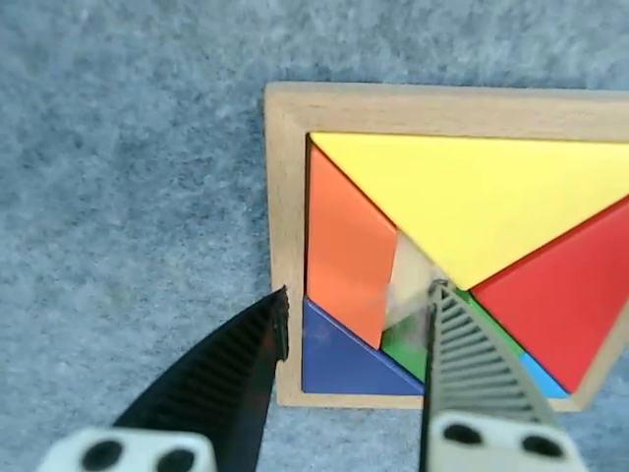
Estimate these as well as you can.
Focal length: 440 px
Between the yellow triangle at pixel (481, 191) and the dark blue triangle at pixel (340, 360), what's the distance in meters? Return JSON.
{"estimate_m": 0.076}
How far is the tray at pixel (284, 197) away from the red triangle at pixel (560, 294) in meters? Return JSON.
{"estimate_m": 0.090}
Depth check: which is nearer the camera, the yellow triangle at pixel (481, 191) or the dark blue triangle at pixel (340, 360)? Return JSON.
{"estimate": "yellow triangle"}
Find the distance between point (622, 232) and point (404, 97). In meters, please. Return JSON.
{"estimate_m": 0.075}
